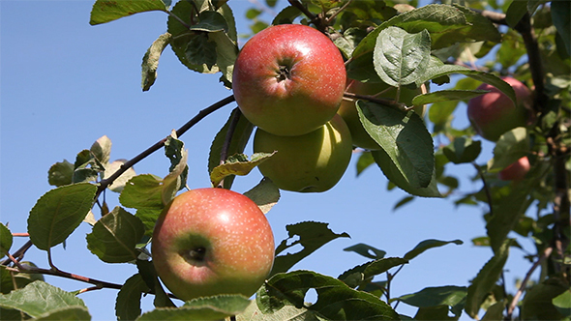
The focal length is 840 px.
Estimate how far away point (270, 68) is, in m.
0.538
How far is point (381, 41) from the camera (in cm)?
54.4
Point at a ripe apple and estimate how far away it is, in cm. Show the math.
Position in the image: (212, 245)
Edges: (152, 244), (273, 245)
Span in the image = √((273 - 152)² + (245 - 244)²) = 121 px
Real span ≈ 6.9 cm
Distance = focal length × real span / span in the image = 840 × 6.9 / 121 = 47.9 cm
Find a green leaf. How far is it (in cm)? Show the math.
Position in the image: (401, 140)
Edges: (363, 101), (431, 180)
Span in the image = √((431 - 363)² + (180 - 101)²) = 104 px
Real span ≈ 6.6 cm
Distance = focal length × real span / span in the image = 840 × 6.6 / 104 = 53.3 cm
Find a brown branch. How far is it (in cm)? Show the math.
Position in the image: (162, 143)
Edges: (95, 194), (232, 95)
Span in the image = √((232 - 95)² + (194 - 95)²) = 169 px
Real span ≈ 11.9 cm
Distance = focal length × real span / span in the image = 840 × 11.9 / 169 = 59.1 cm
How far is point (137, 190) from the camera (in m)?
0.515
